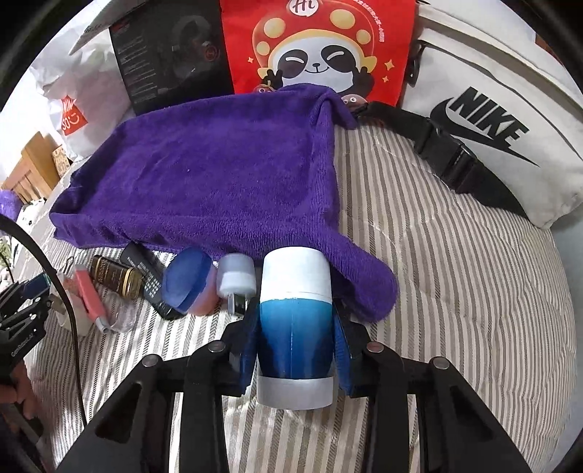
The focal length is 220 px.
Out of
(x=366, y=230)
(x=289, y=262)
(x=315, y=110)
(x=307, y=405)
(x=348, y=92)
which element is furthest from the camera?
(x=348, y=92)

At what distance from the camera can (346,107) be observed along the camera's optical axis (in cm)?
21.1

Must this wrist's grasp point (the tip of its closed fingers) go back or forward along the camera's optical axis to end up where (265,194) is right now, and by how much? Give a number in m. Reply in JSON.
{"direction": "forward", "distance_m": 0.044}

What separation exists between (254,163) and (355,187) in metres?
0.094

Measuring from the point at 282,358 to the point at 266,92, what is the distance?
27.2cm

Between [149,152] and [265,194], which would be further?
[149,152]

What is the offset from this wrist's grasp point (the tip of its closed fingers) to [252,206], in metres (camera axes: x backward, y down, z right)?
(-0.037, -0.067, -0.034)

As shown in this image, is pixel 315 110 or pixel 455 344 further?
pixel 315 110

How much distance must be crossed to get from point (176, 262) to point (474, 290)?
20.1cm

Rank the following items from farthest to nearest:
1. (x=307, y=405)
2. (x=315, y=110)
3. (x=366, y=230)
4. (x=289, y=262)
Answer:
(x=315, y=110)
(x=366, y=230)
(x=289, y=262)
(x=307, y=405)

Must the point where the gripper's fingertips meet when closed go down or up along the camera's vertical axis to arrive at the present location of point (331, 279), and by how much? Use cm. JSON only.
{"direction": "up", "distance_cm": 1.9}

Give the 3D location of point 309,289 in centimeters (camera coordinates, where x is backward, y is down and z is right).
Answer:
(-9.7, 1.9, 0.6)

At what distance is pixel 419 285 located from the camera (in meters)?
0.133

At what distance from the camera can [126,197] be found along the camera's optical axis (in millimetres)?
187

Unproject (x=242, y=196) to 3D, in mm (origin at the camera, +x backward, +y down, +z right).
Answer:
(-173, -41, -43)

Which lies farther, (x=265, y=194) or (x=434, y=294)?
(x=265, y=194)

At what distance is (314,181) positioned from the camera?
0.450ft

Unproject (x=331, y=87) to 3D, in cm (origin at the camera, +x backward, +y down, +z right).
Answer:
(-22.5, -20.0, 4.4)

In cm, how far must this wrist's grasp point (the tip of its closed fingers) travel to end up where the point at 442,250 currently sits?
11.7

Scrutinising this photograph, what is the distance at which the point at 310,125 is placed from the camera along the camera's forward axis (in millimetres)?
219

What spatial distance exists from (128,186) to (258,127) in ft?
0.547

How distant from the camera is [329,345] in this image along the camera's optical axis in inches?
3.63

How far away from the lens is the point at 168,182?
0.191 meters

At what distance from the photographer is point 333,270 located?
4.47 inches

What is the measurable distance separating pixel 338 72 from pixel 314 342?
0.927 ft

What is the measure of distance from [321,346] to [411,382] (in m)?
0.041

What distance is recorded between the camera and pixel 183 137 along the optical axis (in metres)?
0.238
